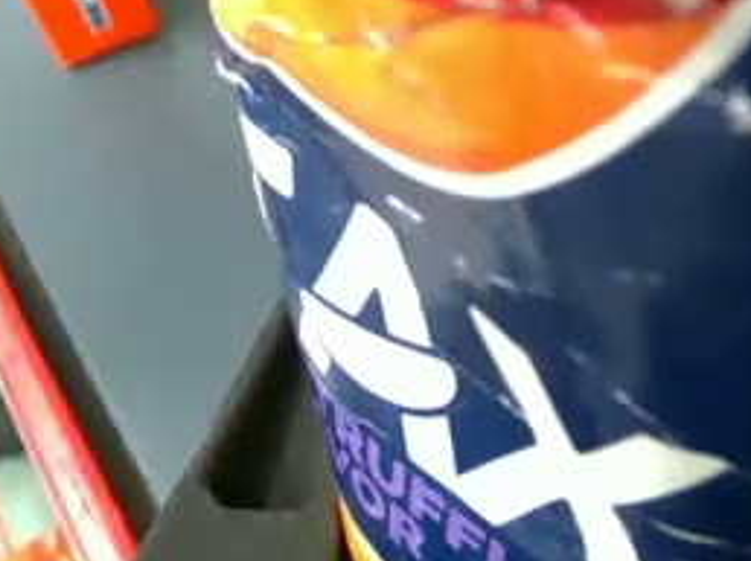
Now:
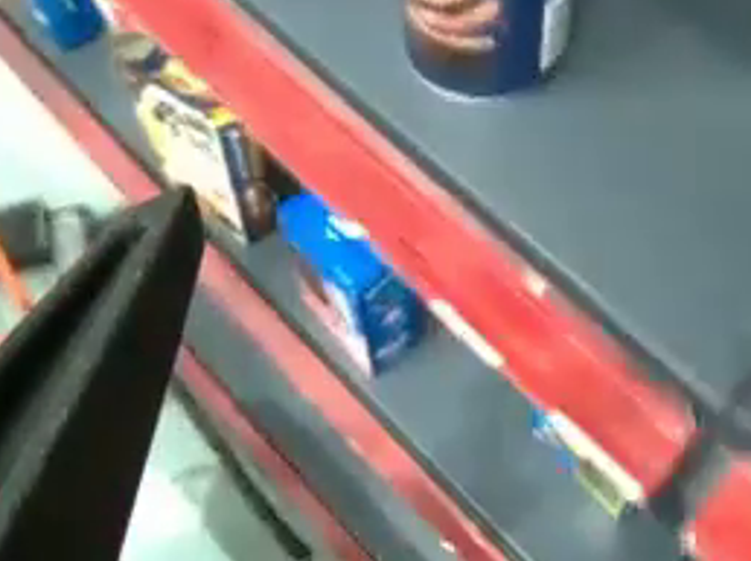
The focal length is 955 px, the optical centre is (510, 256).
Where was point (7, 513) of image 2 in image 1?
on the gripper
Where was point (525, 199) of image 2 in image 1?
out of view
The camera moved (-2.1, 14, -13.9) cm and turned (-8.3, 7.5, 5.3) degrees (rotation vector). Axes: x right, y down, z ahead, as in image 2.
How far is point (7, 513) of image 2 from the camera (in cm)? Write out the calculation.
Match in image 1: it moves with the camera, so can't triangulate
Estimated depth: about 7.4 cm
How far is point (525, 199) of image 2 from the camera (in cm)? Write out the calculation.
Match in image 1: out of view, so can't triangulate
Estimated depth: about 34.8 cm
